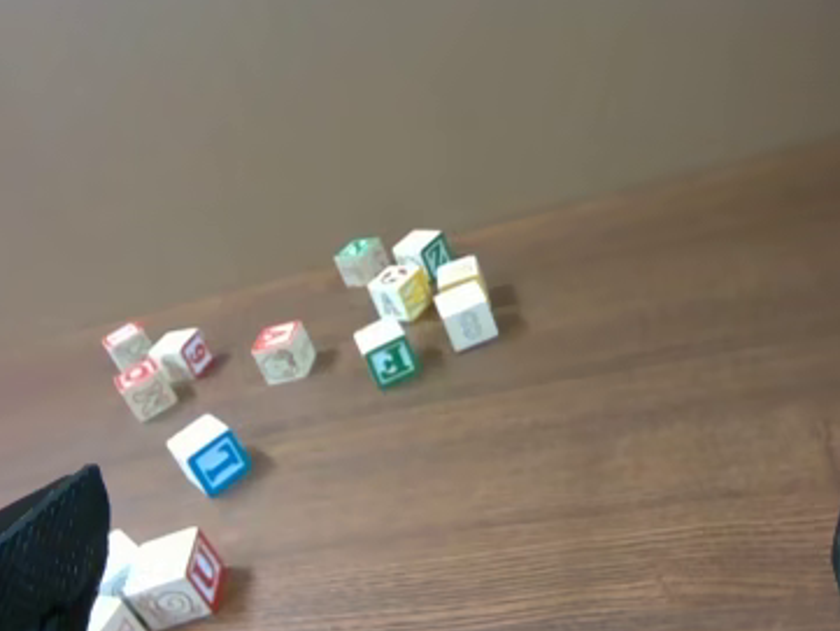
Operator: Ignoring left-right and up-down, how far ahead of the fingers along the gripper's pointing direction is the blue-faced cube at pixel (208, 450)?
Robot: Roughly 266 mm.
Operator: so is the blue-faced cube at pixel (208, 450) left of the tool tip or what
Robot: Yes.
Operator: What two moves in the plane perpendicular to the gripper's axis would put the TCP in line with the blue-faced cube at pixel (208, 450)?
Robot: Left by 152 mm / down by 217 mm.
